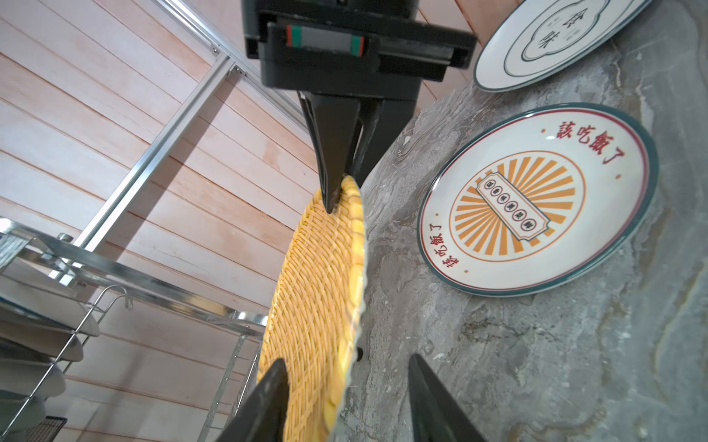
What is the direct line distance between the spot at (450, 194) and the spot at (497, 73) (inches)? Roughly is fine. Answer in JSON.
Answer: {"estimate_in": 8}
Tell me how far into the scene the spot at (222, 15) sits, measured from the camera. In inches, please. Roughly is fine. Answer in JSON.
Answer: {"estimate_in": 22}
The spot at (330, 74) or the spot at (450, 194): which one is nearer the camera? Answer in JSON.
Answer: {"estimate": "spot at (330, 74)"}
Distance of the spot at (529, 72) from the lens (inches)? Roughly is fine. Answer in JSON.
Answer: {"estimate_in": 13}
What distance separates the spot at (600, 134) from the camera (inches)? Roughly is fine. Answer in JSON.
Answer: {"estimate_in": 8}
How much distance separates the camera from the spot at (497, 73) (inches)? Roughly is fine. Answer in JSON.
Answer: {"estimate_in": 14}
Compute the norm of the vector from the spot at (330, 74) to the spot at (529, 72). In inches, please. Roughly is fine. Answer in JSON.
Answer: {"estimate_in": 14}
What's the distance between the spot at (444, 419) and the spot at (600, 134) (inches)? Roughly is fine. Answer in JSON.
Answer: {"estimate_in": 11}
